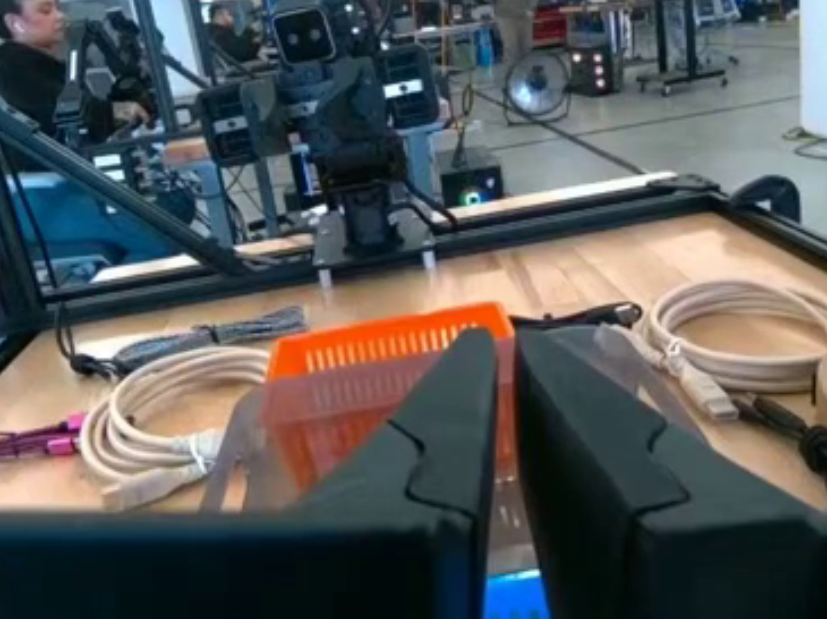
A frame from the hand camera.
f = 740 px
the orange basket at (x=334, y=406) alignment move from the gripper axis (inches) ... left by 3, down by 6
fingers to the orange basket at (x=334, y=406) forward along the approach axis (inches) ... 9
